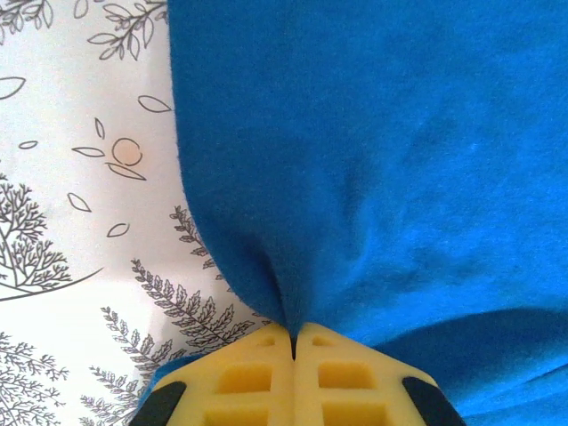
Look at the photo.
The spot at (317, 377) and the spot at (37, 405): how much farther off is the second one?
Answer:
approx. 44 mm
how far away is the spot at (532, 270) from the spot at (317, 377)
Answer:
approx. 87 mm
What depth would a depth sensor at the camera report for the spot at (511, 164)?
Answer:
approx. 100 mm
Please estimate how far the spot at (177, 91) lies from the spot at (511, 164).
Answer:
approx. 95 mm
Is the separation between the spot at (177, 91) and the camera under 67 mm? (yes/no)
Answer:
no
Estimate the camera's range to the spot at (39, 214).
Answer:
approx. 93 mm
